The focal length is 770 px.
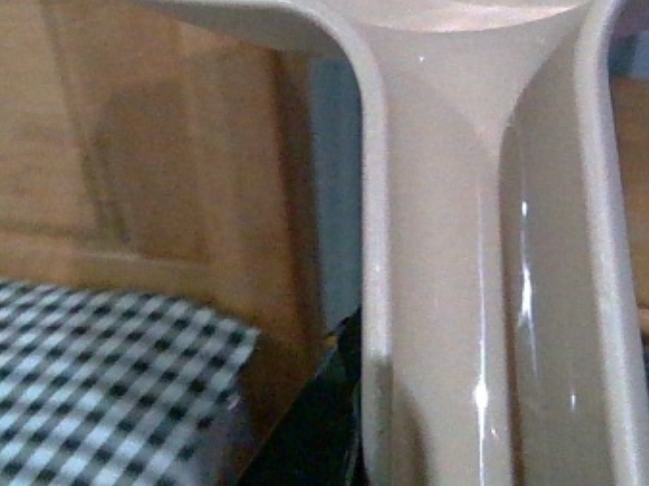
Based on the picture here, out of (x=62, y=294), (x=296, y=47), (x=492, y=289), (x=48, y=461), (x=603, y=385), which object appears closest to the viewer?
(x=603, y=385)

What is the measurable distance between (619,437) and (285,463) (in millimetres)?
31

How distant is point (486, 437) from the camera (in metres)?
0.086

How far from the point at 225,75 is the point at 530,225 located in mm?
389

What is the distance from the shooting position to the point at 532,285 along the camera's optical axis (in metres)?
0.090

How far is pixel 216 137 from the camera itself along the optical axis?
0.487m

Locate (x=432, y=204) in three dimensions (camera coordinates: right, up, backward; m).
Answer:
(0.014, 0.005, -0.096)

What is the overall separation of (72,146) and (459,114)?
462 millimetres

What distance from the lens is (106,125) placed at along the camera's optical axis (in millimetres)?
509

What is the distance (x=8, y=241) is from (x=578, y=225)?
56.7 centimetres

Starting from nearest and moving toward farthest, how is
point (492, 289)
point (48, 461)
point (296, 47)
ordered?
point (492, 289)
point (296, 47)
point (48, 461)

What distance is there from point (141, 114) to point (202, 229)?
87 mm

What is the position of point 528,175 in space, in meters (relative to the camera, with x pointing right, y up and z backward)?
(0.026, 0.009, -0.095)

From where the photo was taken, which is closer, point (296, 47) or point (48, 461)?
point (296, 47)

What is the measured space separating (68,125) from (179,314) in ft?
0.479

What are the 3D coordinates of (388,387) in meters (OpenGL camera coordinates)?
(0.007, -0.015, -0.080)

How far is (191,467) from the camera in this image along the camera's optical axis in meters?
0.450

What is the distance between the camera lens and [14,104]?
524 mm

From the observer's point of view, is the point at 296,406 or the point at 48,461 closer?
the point at 296,406

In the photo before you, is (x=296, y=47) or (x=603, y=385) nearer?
(x=603, y=385)

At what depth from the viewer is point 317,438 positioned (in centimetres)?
7.7

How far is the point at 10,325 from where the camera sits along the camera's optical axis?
0.546 m

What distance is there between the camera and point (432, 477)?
82mm
